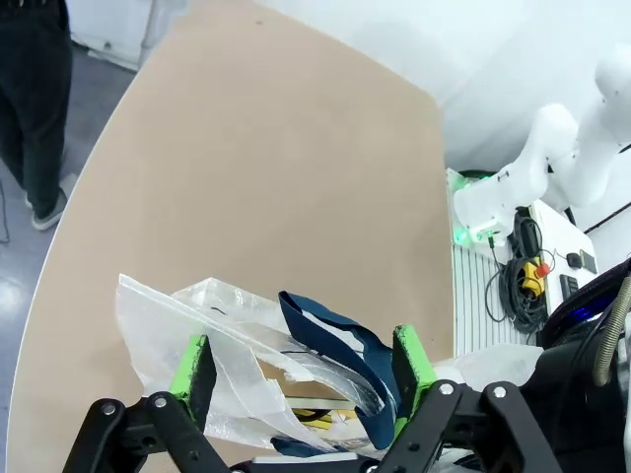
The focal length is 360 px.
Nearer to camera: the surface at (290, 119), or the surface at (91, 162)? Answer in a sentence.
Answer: The surface at (91, 162) is closer.
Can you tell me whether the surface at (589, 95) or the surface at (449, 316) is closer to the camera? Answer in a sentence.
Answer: That would be the surface at (449, 316).
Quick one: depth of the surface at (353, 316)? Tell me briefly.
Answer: Around 47.8 cm.
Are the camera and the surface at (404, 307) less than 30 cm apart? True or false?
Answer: false
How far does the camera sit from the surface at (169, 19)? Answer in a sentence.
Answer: The surface at (169, 19) sits about 127.1 cm away.
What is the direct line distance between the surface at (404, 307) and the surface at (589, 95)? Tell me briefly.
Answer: ~160.5 cm
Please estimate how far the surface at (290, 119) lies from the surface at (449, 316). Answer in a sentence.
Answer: It comes to 41.8 cm.
